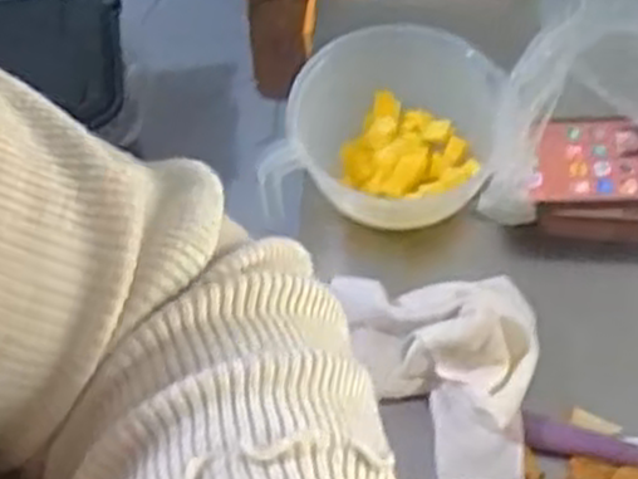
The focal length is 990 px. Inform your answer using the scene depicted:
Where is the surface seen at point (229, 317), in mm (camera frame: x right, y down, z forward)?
(-26, 23, 294)

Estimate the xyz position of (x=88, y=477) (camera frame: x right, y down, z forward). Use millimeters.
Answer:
(-62, 64, 273)

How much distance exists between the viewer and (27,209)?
281 mm

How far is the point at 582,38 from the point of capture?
718 millimetres

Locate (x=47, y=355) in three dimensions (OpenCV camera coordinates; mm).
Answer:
(-76, 33, 285)

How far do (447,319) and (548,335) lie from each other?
157mm

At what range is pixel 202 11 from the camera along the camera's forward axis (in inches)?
76.38

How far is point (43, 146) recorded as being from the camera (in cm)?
29.7

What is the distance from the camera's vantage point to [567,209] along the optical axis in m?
0.734

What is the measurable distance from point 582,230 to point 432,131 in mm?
142

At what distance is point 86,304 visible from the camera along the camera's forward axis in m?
0.283

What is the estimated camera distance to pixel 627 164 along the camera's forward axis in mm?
729

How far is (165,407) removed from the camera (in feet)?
0.875

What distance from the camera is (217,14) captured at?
1.923 meters
